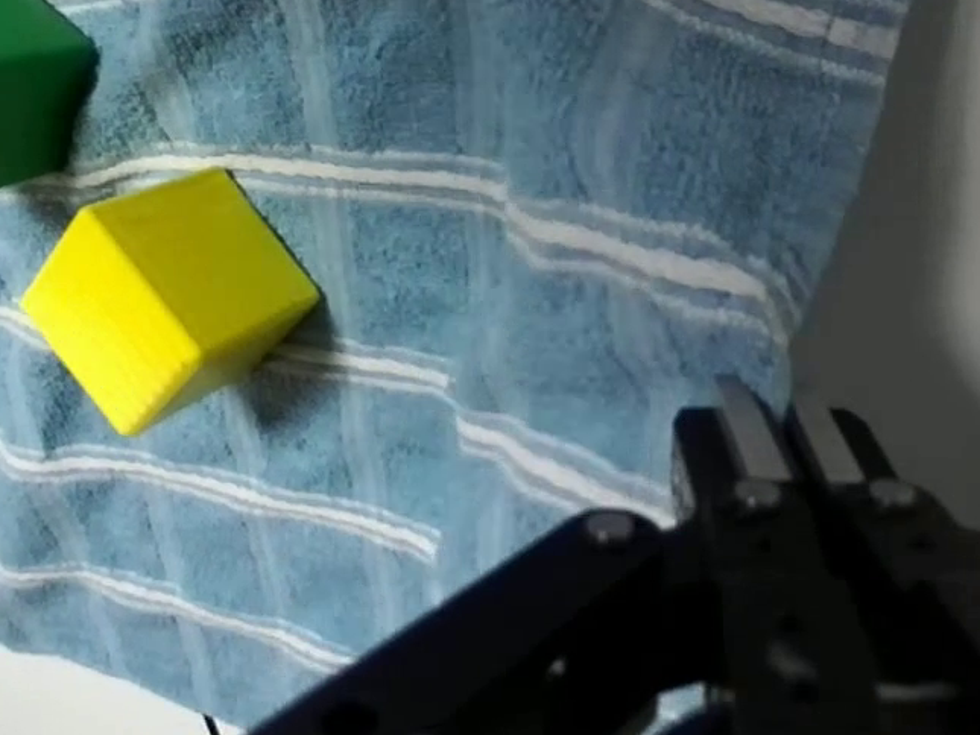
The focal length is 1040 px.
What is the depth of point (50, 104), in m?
0.308
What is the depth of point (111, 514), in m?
0.395
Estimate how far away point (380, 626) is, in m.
0.348
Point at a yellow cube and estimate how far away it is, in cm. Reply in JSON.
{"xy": [169, 296], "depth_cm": 26.8}
